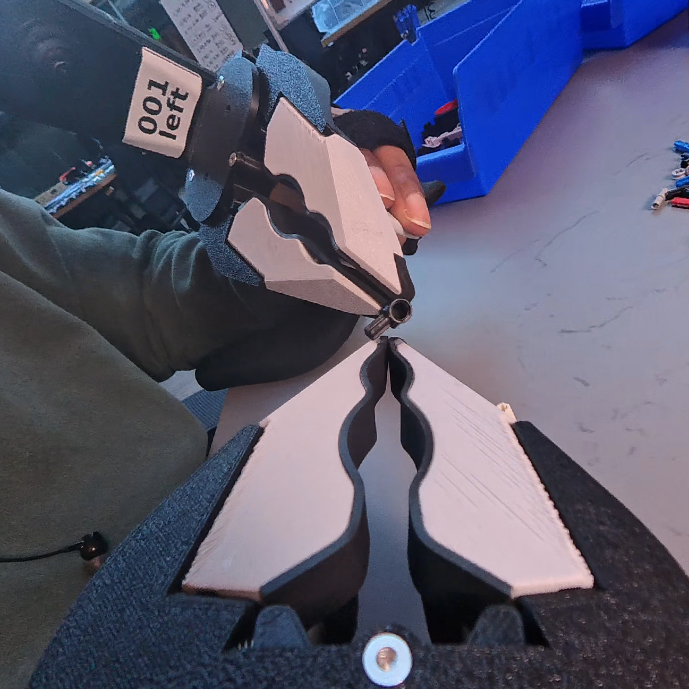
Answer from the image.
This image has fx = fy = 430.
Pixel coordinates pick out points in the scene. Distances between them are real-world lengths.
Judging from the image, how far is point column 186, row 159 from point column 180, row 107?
1 in.
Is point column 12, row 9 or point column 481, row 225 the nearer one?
Point column 12, row 9.
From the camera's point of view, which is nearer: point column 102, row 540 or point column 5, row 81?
Point column 5, row 81.
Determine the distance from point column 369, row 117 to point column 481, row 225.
8 in.
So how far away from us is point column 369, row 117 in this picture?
7 in.
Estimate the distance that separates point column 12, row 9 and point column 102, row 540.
9 in.
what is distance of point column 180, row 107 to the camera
9 in.
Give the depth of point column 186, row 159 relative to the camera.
9 in.
